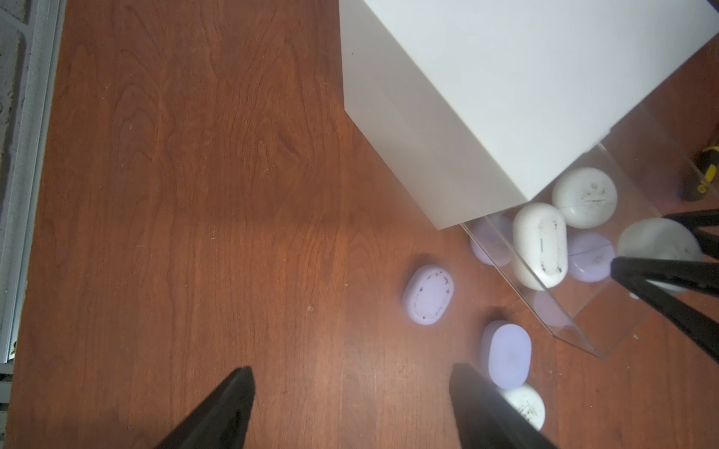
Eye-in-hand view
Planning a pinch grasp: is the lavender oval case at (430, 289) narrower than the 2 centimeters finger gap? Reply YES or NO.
NO
